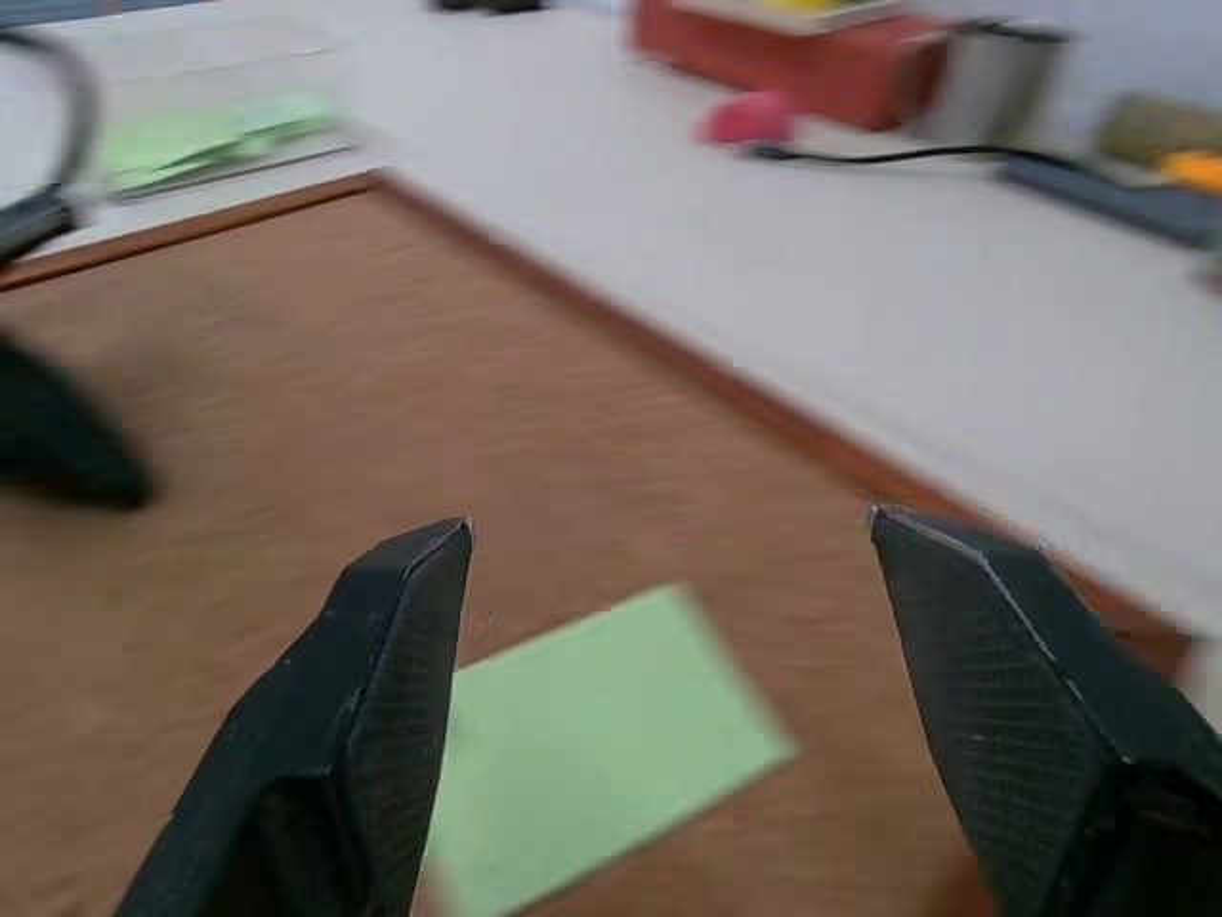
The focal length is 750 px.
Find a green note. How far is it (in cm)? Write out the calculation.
Pixel: (604, 730)
Opposite edges: (520, 647), (631, 847)
Apparent size = √((631 − 520)² + (847 − 647)²) = 229 px
Physical size ≈ 5.1 cm
Distance = focal length × physical size ÷ apparent size = 750 × 5.1 ÷ 229 = 16.7 cm
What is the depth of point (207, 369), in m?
0.256
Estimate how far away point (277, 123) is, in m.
0.430
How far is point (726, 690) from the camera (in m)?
0.172
